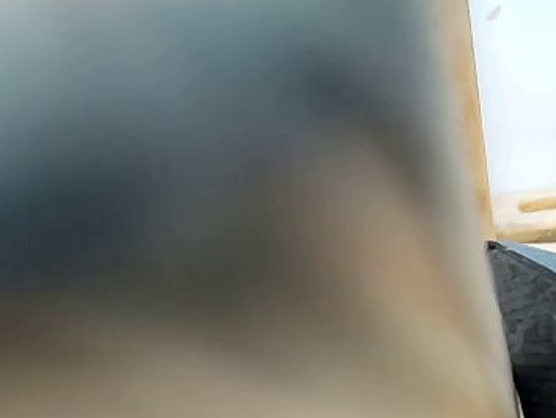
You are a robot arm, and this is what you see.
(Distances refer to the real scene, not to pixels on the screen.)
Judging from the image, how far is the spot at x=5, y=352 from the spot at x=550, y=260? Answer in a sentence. The spot at x=550, y=260 lies at a distance from the spot at x=5, y=352 of about 7.9 cm.
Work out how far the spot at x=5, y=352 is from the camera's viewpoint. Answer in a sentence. The distance from the camera to the spot at x=5, y=352 is 6.7 cm.
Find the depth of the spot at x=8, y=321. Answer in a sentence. The estimated depth of the spot at x=8, y=321 from the camera is 6.9 cm.
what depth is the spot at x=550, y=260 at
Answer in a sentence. The spot at x=550, y=260 appears at a camera distance of 6.9 cm.
